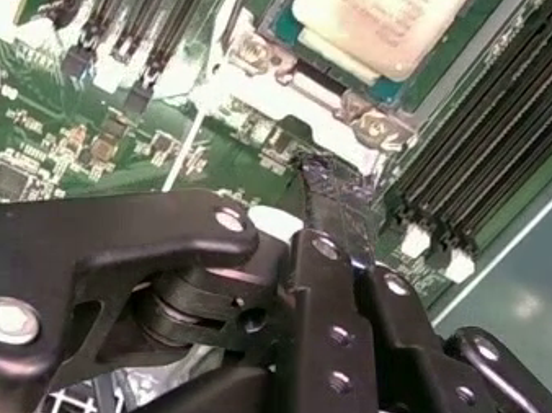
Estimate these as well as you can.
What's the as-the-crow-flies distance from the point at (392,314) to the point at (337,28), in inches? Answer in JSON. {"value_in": 4.2}
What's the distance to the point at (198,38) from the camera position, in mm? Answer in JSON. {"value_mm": 204}
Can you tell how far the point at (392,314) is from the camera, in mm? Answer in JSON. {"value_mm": 117}
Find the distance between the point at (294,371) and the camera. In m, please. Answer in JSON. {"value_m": 0.081}
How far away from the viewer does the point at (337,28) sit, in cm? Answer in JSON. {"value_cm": 19.6}
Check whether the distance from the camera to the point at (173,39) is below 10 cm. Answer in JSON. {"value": false}
